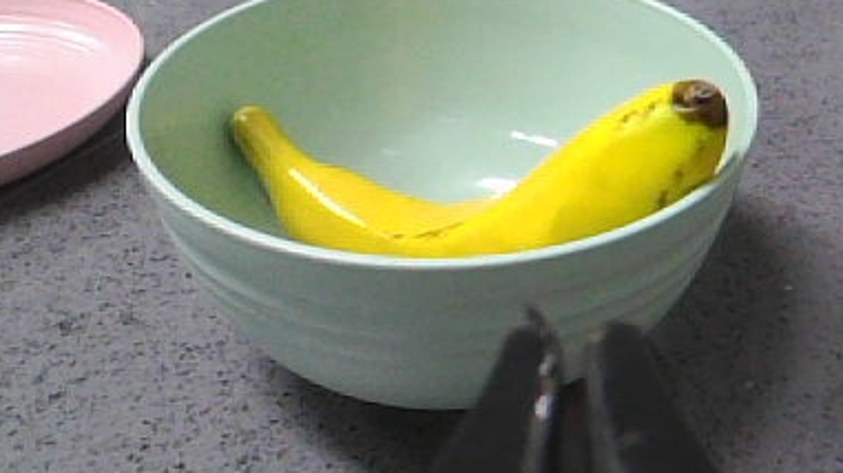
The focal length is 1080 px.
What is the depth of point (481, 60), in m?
0.432
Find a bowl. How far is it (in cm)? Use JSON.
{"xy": [436, 80], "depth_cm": 43.3}
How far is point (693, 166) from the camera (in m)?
0.294
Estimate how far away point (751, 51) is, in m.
0.591
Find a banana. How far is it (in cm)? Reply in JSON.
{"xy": [649, 151], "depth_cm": 29.5}
